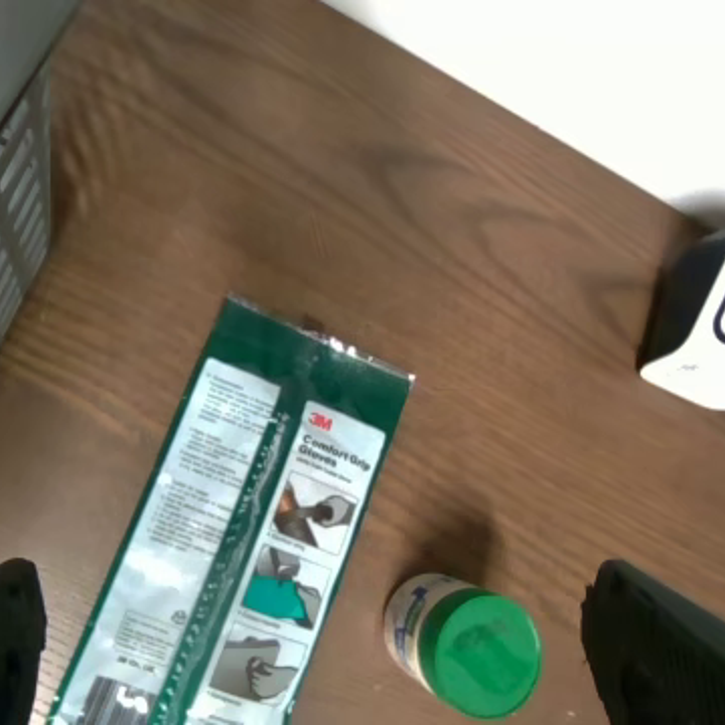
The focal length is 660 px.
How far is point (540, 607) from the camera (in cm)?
46.0
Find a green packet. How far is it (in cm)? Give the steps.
Pixel: (220, 587)
Edge pixels: (138, 507), (337, 588)
Apparent size = sqrt((337 - 138)^2 + (588 - 507)^2) = 215 px
Physical size: about 13.6 cm
Depth = focal length * physical size / apparent size = 660 * 13.6 / 215 = 41.7 cm
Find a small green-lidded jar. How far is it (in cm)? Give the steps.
Pixel: (462, 641)
Edge pixels: (385, 616), (539, 677)
Apparent size = sqrt((539 - 385)^2 + (677 - 616)^2) = 166 px
Physical size: about 9.6 cm
Depth = focal length * physical size / apparent size = 660 * 9.6 / 166 = 38.2 cm
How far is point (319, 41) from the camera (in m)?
0.488
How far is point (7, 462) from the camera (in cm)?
39.0
